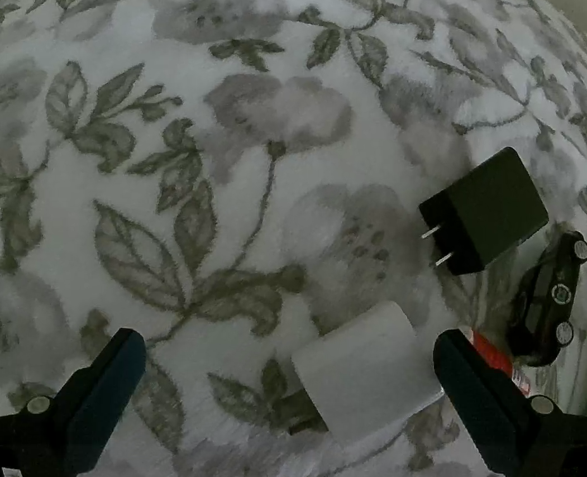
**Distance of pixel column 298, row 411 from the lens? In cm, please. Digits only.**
12.8

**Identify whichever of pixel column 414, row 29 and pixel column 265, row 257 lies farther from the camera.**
pixel column 414, row 29

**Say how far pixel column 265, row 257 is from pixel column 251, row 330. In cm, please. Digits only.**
3.0

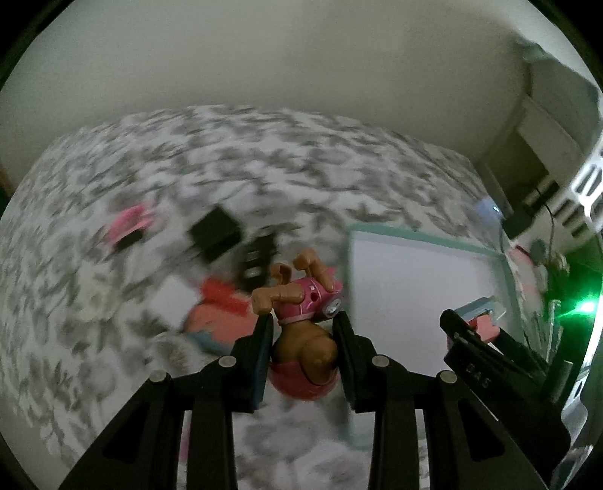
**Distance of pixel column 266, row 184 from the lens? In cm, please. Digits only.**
28.4

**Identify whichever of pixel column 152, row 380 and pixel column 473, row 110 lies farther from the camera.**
pixel column 473, row 110

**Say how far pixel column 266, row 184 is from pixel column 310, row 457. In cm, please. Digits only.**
31.3

